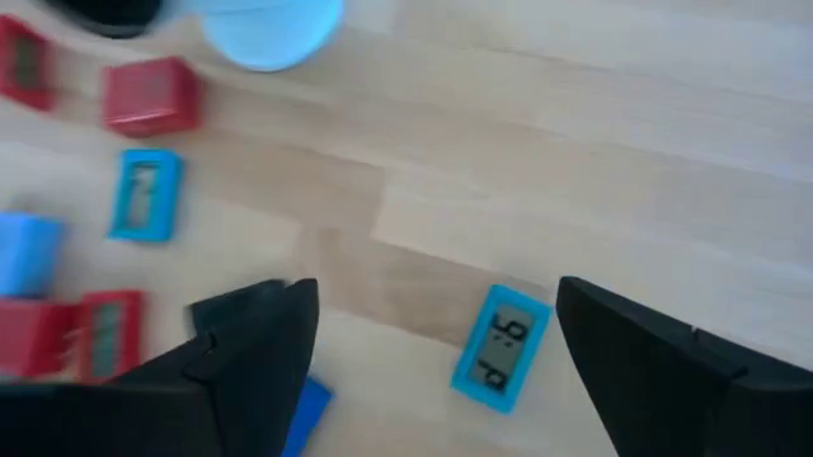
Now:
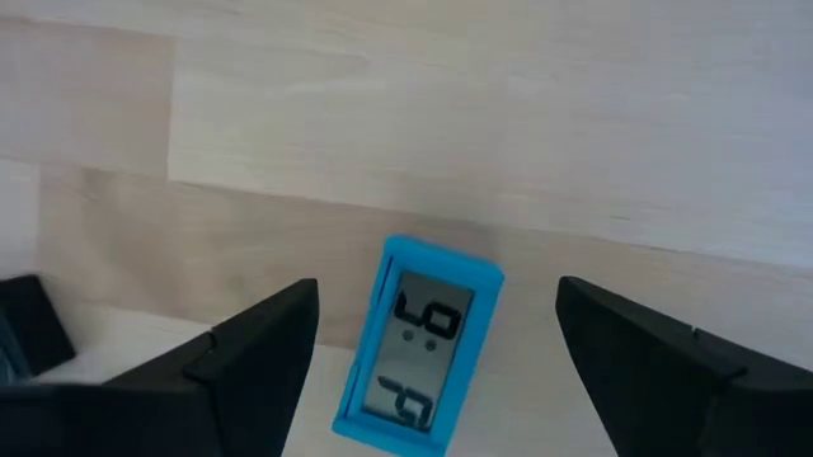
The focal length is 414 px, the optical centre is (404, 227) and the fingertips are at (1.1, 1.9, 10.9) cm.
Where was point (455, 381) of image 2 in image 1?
[521, 365]
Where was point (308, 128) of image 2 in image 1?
[453, 223]
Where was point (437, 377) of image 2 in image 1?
[510, 363]
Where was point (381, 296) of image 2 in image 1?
[485, 314]
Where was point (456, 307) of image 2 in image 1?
[524, 324]
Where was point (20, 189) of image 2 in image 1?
[287, 235]
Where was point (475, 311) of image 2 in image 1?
[535, 327]
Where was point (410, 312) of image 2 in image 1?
[499, 325]
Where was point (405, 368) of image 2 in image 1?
[493, 356]
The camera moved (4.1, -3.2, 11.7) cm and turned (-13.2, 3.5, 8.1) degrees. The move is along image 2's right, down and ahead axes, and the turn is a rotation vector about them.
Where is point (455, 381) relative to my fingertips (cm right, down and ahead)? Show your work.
Same point in image 1: (521, 365)
Lens distortion: small
Without the rotation = (521, 365) rotated by (13.2, -3.5, -8.1) degrees = (500, 249)
Parallax in y = 249 - 381 = -132 px
Pixels from centre = 249 - 227 = 22 px
Depth = (focal length × move down - pixels from centre × move ahead) / parallax = (414 × (-3.2) - 22 × 11.7) / (-132) = (-1324.8 - 257.4) / (-132) = -1582.2 / (-132) = 12.0 cm
Right of the camera = (x - centre x) × depth / focal length = (455 - 404) × 12.0 / 414 = 1.5 cm
Down from the camera = (y - centre y) × depth / focal length = (381 - 227) × 12.0 / 414 = 4.5 cm
Offset = (right, down, depth) - fingertips = (1.5, 4.5, 12.0) - (1.1, 1.9, 10.9) = (0.4, 2.6, 1.1) cm
Between the fingers? no
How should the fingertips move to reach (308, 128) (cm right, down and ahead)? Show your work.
Same point in image 1: (453, 223)
Lens distortion: small
Without the rotation = (453, 223) rotated by (13.2, -3.5, -8.1) degrees = (421, 121)
Parallax in x = 421 - 308 = 113 px
Pixels from centre = 421 - 404 = 17 px
Depth = (focal length × move right - pixels from centre × move ahead) / parallax = (414 × 4.1 - 17 × 11.7) / 113 = (1697.4 - 198.9) / 113 = 1498.5 / 113 = 13.3 cm
Right of the camera = (x - centre x) × depth / focal length = (308 - 404) × 13.3 / 414 = -3.1 cm
Down from the camera = (y - centre y) × depth / focal length = (128 - 227) × 13.3 / 414 = -3.2 cm
Offset = (right, down, depth) - fingertips = (-3.1, -3.2, 13.3) - (1.1, 1.9, 10.9) = (-4.2, -5.1, 2.4) cm
Between the fingers? no
